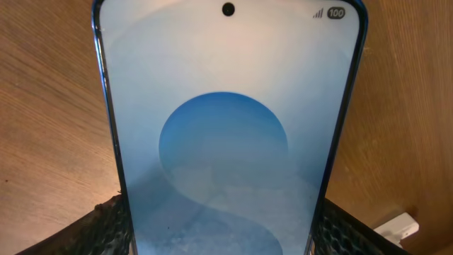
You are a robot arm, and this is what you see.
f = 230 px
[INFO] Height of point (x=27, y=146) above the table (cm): 0
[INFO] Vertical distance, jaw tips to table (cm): 14
